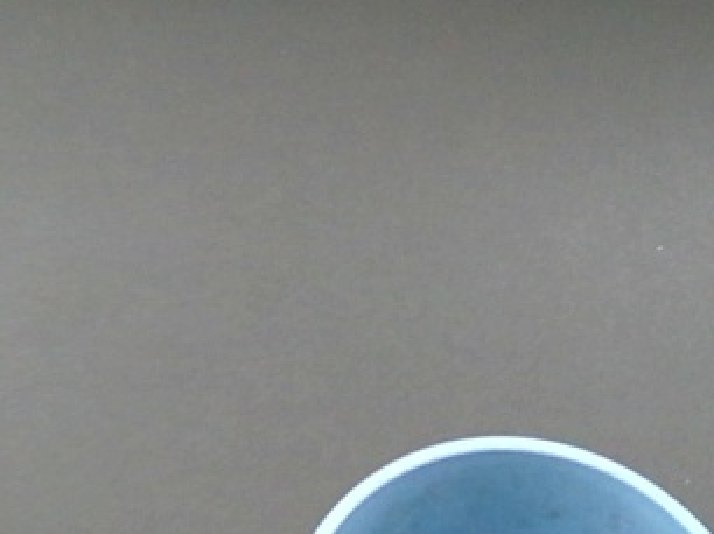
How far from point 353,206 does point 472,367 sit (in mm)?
73

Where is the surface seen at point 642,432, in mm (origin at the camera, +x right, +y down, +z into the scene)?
(104, 60, 326)

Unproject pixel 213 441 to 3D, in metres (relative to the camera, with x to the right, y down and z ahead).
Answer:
(-0.049, 0.060, 0.308)

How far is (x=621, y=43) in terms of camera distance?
366mm

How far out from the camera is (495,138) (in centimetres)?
34.9

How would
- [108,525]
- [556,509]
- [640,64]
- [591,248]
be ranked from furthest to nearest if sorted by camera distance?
[640,64] → [591,248] → [108,525] → [556,509]

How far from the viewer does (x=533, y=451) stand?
161 millimetres

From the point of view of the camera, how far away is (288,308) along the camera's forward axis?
323mm

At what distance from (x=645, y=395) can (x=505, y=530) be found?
17.1 cm

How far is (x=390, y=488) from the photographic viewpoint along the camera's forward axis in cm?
16.1

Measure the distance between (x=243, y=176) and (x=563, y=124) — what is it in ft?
0.411

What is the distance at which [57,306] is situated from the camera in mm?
314

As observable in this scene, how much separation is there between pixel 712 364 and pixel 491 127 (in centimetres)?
12.3

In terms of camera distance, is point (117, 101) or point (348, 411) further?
point (117, 101)

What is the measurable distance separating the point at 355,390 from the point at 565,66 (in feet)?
0.506

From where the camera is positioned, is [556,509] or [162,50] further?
[162,50]

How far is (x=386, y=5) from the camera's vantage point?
1.176 ft

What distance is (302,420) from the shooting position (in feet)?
1.028

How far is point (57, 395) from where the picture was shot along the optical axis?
1.006 ft

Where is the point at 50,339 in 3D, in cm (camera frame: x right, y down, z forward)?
(-10.6, 2.5, 31.1)

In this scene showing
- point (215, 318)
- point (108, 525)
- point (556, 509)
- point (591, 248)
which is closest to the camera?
point (556, 509)

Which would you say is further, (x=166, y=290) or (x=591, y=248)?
(x=591, y=248)

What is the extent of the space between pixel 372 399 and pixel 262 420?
39 millimetres
